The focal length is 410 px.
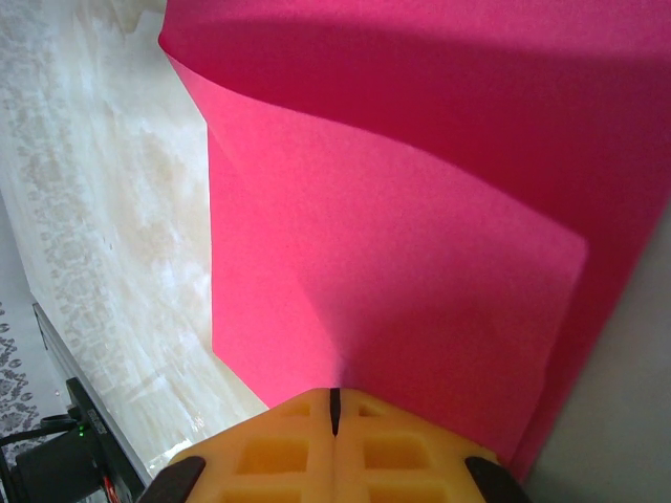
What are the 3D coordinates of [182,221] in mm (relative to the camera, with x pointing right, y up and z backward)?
(-50, 11, -134)

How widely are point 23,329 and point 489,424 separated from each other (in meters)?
0.719

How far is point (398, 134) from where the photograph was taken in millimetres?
64

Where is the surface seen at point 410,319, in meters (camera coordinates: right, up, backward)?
(0.013, -0.011, -0.072)

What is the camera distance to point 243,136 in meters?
0.095

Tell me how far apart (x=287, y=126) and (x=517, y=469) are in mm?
73

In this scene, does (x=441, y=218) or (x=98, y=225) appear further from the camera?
(x=98, y=225)

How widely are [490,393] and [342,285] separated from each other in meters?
0.033

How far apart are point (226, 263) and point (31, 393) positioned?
27.53 inches

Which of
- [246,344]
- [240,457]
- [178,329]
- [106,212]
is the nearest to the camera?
[240,457]

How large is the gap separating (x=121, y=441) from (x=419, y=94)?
39.1 centimetres

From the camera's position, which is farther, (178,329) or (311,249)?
(178,329)

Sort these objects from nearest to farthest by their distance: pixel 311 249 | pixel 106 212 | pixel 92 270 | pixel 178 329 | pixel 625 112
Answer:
pixel 625 112
pixel 311 249
pixel 178 329
pixel 106 212
pixel 92 270

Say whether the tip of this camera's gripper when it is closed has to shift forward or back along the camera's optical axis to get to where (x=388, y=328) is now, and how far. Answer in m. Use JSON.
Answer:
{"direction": "back", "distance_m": 0.017}

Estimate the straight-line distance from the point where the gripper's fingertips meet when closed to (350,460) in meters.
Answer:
0.031

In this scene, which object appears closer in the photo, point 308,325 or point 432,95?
point 432,95

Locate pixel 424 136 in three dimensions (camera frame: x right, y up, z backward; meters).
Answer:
(0.013, 0.018, -0.060)

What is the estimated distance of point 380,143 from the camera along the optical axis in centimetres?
6.7

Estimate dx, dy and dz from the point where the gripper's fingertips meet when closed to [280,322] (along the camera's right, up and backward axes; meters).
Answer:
(-0.015, 0.019, -0.011)

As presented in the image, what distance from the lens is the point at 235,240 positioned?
11.0cm

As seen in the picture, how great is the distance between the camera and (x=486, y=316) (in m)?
0.061

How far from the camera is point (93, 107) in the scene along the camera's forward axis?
168 mm

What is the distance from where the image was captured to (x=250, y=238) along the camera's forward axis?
0.341 ft

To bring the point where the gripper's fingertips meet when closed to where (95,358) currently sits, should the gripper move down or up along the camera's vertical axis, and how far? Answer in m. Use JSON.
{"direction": "down", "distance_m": 0.046}

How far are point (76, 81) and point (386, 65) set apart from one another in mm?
172

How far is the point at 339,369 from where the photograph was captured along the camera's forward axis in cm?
9.1

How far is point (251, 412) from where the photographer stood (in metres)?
0.134
